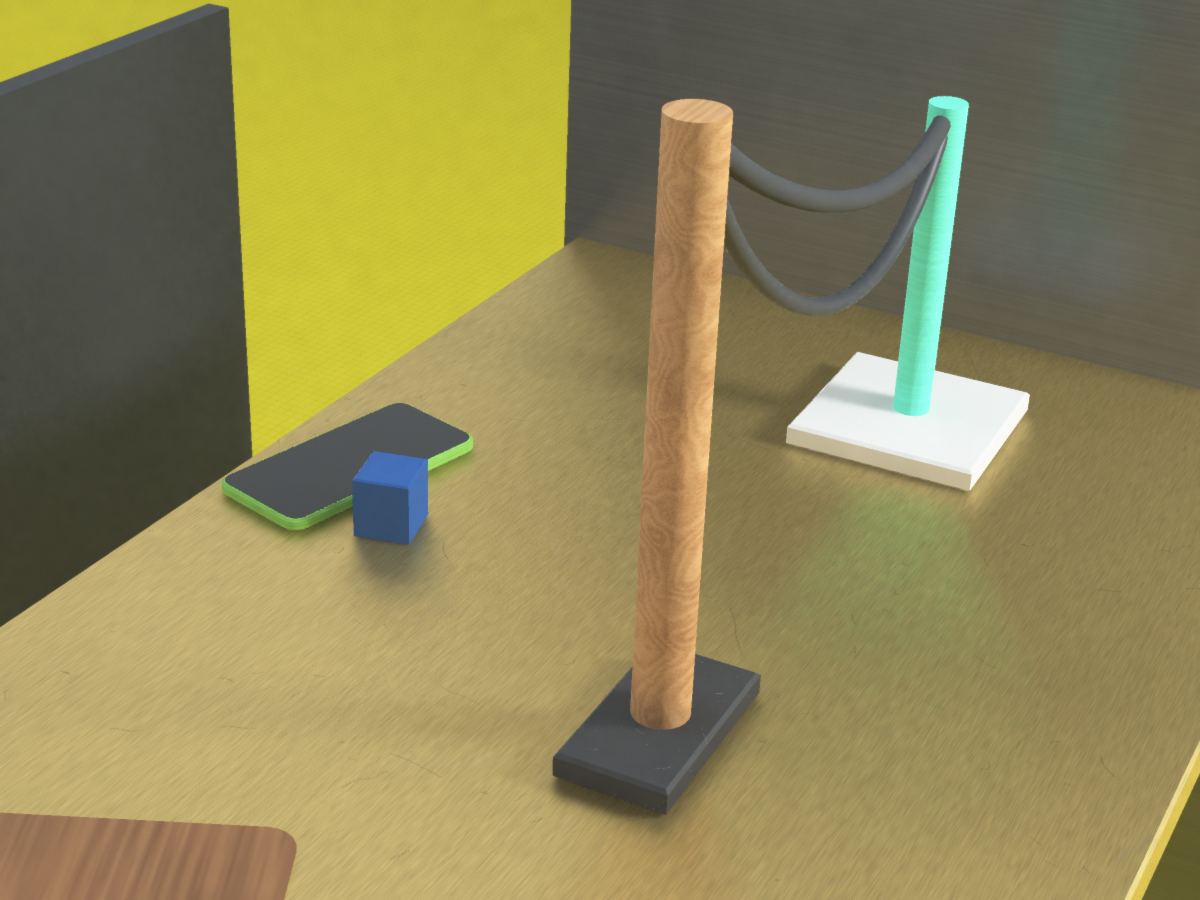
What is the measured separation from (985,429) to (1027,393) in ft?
0.21

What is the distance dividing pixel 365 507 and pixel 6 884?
1.066ft

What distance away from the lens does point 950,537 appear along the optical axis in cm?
117.4

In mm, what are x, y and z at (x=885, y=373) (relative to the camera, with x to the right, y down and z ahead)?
(186, -50, 1326)

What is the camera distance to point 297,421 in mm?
2614

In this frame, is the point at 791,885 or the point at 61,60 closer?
the point at 791,885

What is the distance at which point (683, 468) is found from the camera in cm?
90.8

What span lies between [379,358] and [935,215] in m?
1.65

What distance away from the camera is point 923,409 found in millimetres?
1273

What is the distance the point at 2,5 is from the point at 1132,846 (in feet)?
12.10

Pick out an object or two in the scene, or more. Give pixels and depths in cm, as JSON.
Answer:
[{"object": "block", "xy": [390, 497], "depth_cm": 113.2}]

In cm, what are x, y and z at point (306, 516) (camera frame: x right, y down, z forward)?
(-16.7, 3.8, 115.4)

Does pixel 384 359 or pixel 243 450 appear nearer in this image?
pixel 243 450

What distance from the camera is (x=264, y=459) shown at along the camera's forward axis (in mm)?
1209

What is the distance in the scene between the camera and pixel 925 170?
3.869 ft

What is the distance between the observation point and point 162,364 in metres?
1.69

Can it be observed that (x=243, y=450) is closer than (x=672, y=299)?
No

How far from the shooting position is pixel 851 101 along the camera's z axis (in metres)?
1.39
